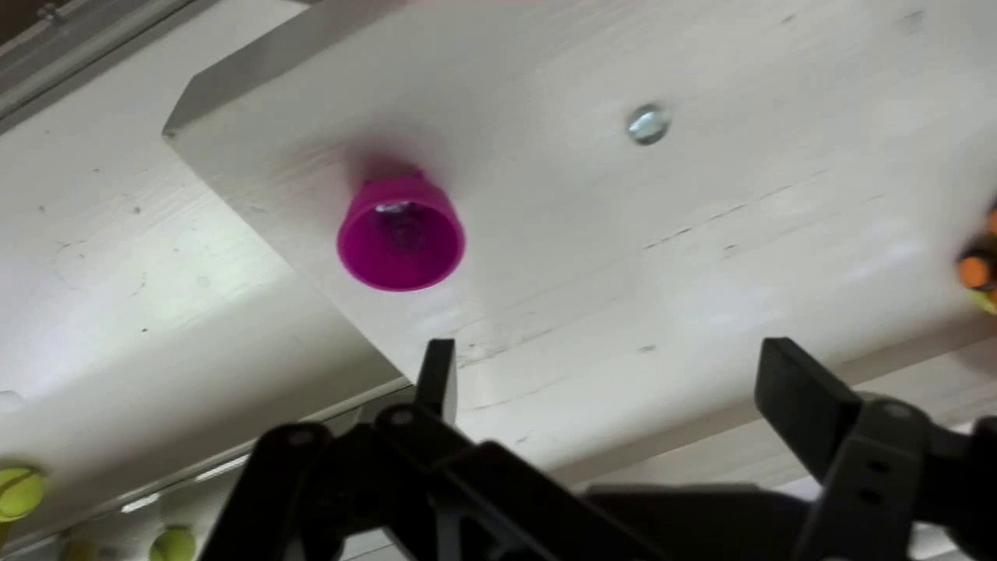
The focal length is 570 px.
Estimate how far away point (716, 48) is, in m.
0.253
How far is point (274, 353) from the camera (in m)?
0.646
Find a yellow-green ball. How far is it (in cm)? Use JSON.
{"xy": [19, 492], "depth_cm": 70.7}
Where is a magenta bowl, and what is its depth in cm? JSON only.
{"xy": [401, 233], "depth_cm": 27.6}
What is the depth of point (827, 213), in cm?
33.8
